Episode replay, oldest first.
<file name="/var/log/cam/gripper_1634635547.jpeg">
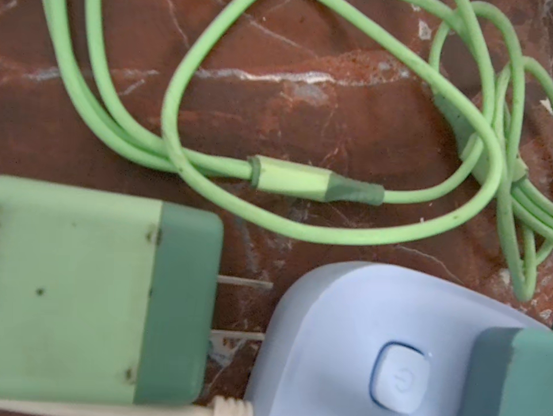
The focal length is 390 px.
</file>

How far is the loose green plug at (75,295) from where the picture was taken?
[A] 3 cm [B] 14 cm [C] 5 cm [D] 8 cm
[D]
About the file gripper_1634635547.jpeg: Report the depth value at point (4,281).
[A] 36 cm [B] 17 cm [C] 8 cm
[C]
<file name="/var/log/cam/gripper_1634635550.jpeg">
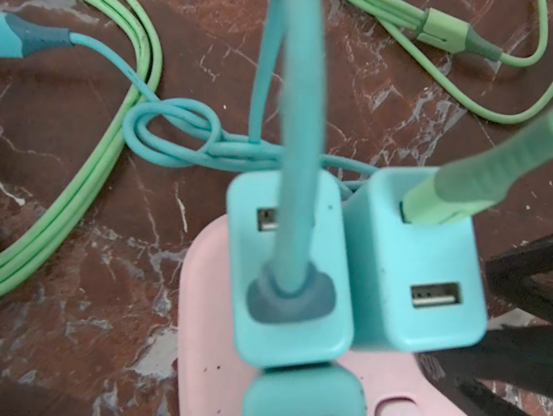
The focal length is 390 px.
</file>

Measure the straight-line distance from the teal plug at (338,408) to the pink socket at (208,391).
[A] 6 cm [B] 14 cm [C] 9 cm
[A]
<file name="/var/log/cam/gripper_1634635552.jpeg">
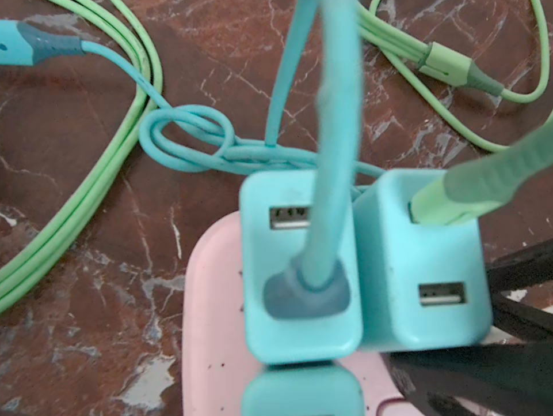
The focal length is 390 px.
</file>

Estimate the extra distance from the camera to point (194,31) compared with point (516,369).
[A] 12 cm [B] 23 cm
[A]
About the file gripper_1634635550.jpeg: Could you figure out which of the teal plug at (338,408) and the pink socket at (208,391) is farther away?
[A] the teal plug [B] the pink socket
[B]
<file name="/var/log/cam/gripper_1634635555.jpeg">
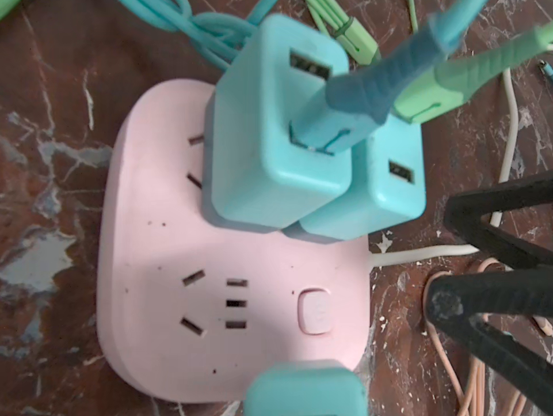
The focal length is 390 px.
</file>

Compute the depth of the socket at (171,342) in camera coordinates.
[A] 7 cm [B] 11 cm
[B]
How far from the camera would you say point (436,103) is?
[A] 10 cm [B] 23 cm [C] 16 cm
[A]
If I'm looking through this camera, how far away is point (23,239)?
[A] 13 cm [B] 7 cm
[A]
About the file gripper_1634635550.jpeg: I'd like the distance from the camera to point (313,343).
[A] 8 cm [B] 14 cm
[A]
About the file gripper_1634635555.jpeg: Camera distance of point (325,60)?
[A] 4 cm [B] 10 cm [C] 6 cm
[B]
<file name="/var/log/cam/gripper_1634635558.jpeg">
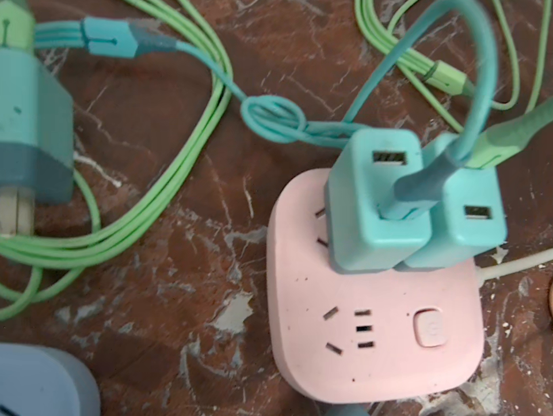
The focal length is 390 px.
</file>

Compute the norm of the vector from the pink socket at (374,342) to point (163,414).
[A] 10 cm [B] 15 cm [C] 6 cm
[A]
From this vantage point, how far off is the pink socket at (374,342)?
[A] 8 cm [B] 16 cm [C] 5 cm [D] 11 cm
[B]
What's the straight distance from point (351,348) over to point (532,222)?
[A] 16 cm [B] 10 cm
[A]
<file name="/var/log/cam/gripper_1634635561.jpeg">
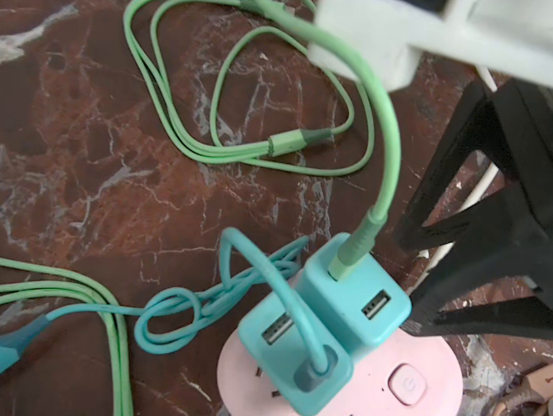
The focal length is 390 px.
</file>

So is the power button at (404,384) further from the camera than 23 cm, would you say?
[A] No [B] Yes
[A]
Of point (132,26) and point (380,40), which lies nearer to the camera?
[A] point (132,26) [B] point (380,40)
[B]
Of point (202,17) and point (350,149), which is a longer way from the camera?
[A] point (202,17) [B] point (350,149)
[A]
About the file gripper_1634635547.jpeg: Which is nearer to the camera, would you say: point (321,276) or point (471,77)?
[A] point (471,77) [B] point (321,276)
[B]
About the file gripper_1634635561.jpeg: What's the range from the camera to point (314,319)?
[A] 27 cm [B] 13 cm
[B]
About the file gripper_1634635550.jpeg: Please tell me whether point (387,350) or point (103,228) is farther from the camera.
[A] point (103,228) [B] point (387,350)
[A]
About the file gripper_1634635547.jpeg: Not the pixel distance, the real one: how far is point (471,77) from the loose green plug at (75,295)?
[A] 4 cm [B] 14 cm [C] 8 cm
[B]
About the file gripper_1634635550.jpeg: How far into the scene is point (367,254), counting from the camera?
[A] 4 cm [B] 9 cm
[B]
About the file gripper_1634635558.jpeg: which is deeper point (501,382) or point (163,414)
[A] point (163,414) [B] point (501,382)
[B]
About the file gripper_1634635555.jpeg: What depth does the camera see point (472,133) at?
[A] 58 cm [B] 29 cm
[B]
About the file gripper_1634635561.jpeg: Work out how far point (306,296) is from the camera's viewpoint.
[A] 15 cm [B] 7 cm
[A]
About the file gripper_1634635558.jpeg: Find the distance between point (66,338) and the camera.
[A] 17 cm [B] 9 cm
[A]
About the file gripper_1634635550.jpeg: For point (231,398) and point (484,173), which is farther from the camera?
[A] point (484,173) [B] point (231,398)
[B]
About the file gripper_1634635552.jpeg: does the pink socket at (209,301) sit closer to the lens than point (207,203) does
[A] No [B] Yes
[B]
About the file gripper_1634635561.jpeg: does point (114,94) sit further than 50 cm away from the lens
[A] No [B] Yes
[A]
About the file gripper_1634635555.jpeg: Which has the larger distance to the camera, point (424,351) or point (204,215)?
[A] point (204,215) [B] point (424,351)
[B]
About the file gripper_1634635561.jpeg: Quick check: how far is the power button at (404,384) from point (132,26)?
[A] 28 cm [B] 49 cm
[A]
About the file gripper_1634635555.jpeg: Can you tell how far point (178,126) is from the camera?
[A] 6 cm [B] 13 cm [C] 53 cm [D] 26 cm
[B]
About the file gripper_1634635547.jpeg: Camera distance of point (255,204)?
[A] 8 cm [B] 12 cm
[B]
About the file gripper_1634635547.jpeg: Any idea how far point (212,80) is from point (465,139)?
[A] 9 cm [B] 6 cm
[A]
